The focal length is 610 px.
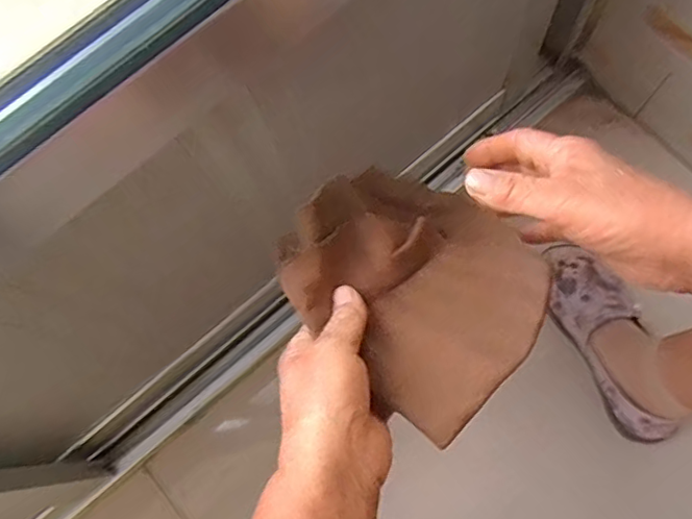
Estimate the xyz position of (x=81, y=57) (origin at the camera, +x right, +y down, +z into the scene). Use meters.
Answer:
(-0.138, -0.105, 0.318)

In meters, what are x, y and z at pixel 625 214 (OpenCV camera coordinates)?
(0.141, -0.023, 0.307)

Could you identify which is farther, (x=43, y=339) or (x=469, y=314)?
(x=43, y=339)

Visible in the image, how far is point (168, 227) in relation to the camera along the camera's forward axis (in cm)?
48.1

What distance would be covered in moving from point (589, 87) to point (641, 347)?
366 millimetres

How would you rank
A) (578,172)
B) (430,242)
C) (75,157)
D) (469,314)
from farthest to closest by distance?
1. (75,157)
2. (430,242)
3. (469,314)
4. (578,172)

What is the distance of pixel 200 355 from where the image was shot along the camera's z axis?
0.723 metres

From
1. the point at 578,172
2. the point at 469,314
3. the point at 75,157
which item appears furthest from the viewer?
the point at 75,157

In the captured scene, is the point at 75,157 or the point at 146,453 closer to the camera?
the point at 75,157

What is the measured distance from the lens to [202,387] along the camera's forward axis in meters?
0.758

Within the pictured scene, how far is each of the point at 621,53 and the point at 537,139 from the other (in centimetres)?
47.7

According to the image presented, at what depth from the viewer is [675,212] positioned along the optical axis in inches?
11.90

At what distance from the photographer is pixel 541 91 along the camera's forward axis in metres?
0.850

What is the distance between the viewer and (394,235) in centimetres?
41.6

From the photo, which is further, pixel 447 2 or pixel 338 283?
pixel 447 2

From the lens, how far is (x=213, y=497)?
2.482 feet

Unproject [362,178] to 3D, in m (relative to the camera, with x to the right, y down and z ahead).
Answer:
(0.011, -0.056, 0.423)

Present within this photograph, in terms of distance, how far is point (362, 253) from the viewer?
0.403m

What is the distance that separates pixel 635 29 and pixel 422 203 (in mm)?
448

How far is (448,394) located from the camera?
1.157 ft

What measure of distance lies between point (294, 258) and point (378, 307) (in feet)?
0.213

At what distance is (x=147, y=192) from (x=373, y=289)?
0.169 metres

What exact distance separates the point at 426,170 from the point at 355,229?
44.7 centimetres
